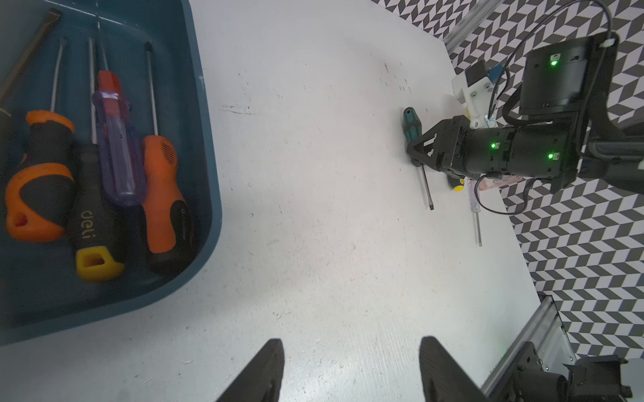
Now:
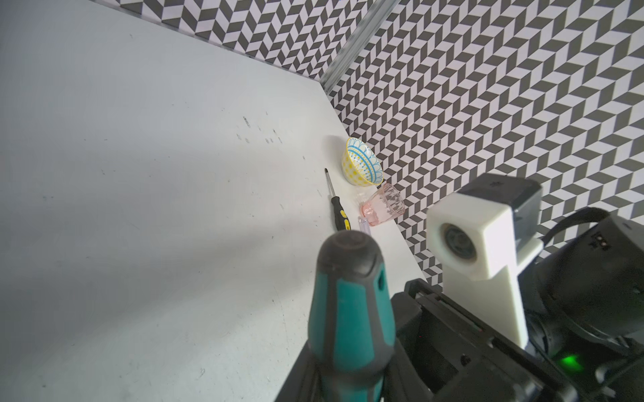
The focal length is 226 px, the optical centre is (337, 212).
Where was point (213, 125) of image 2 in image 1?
[362, 66]
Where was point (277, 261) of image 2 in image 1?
[403, 189]
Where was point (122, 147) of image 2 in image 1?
[311, 70]
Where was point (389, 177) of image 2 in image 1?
hidden
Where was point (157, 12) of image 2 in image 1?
out of view
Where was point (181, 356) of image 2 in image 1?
[343, 227]
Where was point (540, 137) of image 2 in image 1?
out of view
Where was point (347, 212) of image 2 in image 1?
hidden
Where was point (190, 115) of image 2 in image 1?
[348, 55]
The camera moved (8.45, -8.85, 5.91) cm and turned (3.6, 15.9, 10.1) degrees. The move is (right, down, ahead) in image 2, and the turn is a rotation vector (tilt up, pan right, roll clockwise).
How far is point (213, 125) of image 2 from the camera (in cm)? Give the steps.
Match in image 1: (362, 66)
Lens distortion: small, but non-square pixels can throw off triangulation
Estimated depth ≈ 35.5 cm
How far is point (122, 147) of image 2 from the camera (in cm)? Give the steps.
Match in image 1: (311, 70)
Lens distortion: small, but non-square pixels can throw off triangulation
Estimated depth ≈ 25.5 cm
